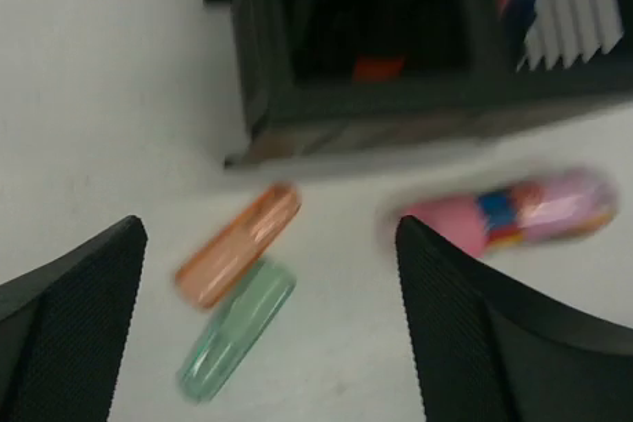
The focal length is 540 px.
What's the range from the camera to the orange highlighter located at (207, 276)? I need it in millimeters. 279 mm.
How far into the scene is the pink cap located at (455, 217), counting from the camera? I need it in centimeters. 28.6 cm.
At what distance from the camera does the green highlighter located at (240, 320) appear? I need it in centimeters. 28.1 cm.
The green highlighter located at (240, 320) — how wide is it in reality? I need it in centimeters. 2.6 cm.
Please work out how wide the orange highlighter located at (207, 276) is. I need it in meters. 0.023 m.
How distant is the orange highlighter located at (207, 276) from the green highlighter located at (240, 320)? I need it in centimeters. 2.9 cm.
